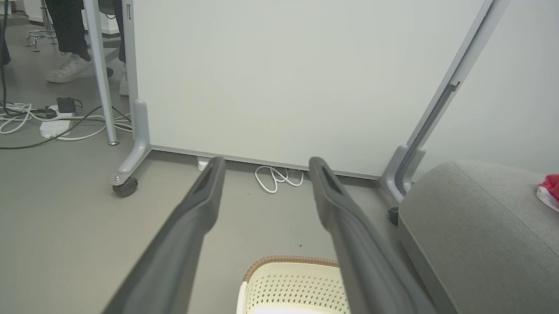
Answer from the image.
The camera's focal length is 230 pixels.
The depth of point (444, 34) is 25 in.
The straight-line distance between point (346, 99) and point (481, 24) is 18 in.
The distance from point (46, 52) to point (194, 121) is 73 in.
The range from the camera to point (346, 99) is 29 in.
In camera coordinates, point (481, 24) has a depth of 25 in.
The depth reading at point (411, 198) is 26 in.
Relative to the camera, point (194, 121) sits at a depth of 29 in.
